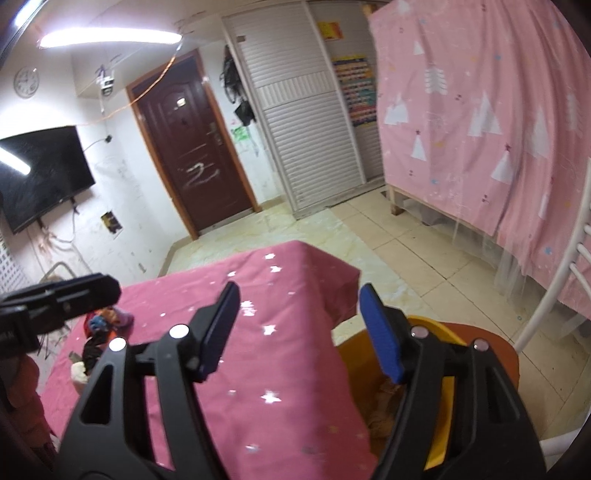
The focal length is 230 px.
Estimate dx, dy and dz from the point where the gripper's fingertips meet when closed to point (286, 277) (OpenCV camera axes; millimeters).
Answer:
(-17, 17, 143)

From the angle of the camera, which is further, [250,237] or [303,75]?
[250,237]

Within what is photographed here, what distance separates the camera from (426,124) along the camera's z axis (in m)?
0.994

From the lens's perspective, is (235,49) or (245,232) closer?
(235,49)

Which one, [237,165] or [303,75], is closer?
[303,75]

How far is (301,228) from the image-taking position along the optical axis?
1.961m

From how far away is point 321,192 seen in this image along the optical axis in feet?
6.729

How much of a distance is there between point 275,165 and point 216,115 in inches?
37.37

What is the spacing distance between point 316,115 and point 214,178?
1.312 meters

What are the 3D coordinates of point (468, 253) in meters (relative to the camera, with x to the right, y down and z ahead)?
(0.921, 0.112, 0.987)

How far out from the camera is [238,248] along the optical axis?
2.008 metres

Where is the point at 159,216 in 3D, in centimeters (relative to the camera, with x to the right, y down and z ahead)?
(-163.4, -19.1, 229.5)

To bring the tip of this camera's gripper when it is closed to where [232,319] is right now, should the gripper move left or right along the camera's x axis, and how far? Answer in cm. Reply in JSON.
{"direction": "left", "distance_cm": 3.2}

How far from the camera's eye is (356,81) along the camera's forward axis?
1705mm

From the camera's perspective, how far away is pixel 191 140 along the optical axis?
2.113m

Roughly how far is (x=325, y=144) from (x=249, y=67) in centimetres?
93.4

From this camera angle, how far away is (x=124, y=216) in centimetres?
164.2

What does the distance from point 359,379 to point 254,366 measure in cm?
25.0

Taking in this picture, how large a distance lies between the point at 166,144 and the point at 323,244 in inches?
77.89

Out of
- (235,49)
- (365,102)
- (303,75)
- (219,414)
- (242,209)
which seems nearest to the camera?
(219,414)

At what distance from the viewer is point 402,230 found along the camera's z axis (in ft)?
4.823

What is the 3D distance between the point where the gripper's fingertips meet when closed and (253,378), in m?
0.105

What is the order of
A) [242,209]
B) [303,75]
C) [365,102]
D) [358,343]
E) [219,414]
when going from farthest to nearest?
[242,209] > [365,102] > [303,75] > [358,343] > [219,414]

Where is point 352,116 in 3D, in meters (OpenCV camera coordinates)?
(0.478, -1.056, 1.842)

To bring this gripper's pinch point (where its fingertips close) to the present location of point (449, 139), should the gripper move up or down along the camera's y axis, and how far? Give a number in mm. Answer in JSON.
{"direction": "up", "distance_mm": 512}

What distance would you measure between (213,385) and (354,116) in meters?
2.148

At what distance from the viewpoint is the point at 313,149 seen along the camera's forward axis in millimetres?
1856
